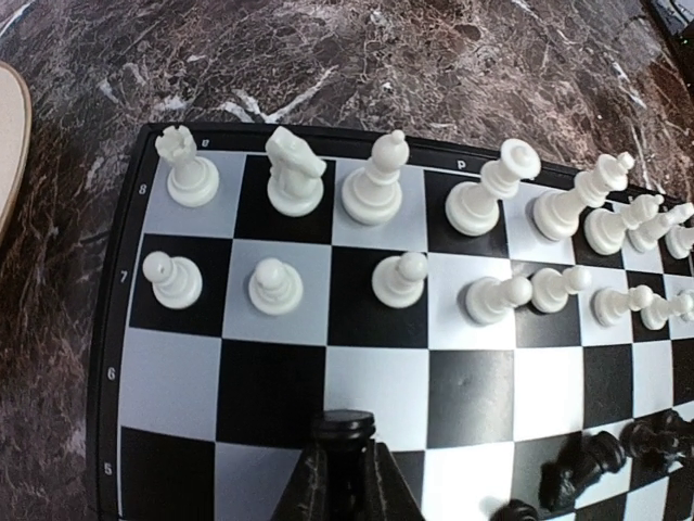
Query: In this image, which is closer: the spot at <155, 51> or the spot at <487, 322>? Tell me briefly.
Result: The spot at <487, 322>, I think.
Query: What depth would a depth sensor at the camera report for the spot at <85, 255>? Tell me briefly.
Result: Roughly 124 mm from the viewpoint.
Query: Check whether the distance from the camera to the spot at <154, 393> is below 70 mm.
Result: no
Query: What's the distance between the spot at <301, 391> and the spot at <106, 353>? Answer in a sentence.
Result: It's about 64 mm.
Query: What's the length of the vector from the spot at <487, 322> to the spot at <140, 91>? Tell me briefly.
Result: ~178 mm
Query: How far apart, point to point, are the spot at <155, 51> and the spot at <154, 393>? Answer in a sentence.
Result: It's about 165 mm.
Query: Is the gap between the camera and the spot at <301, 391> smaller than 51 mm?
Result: no
